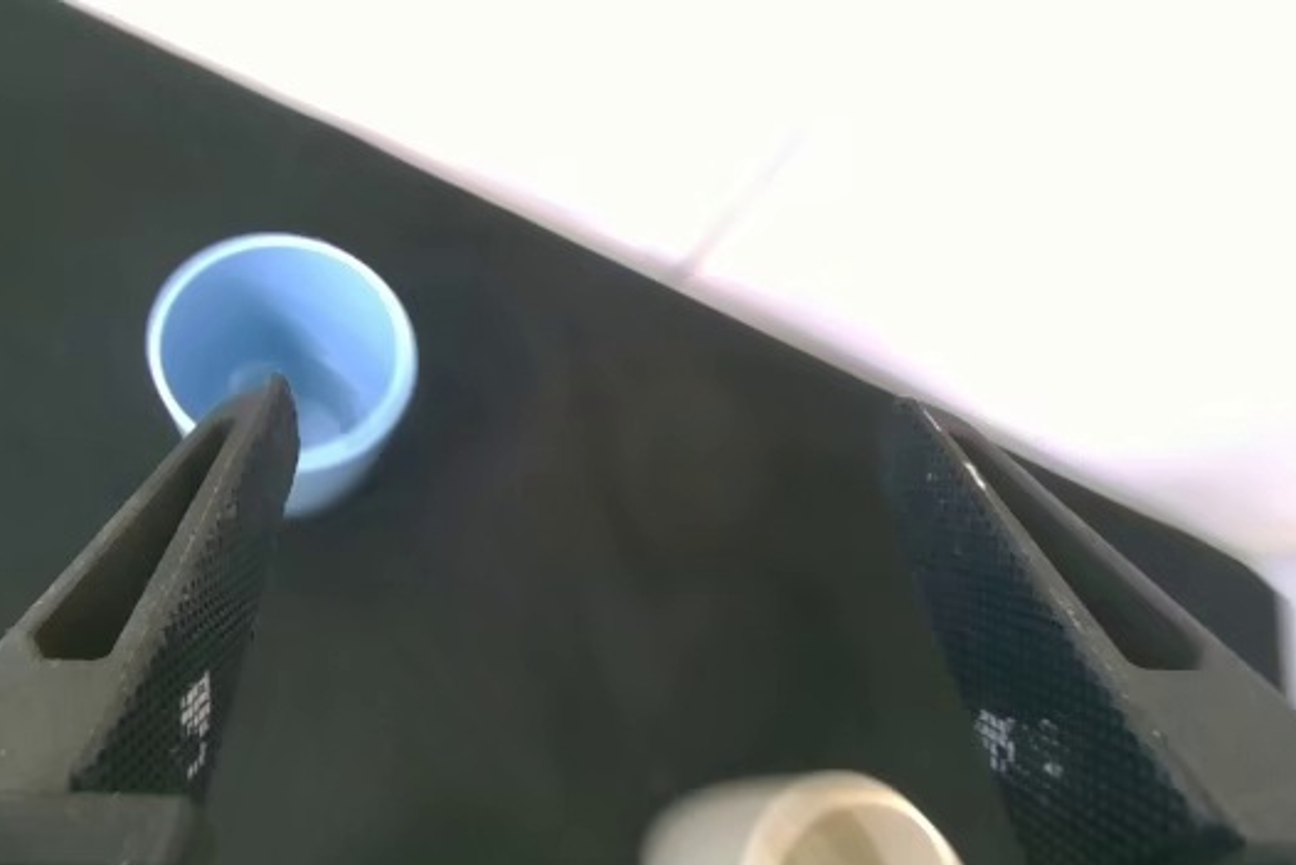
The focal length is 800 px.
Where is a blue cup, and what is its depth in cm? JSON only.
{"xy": [272, 306], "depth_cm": 27.2}
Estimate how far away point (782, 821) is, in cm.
24.0
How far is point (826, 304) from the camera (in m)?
0.425
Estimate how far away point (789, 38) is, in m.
0.319
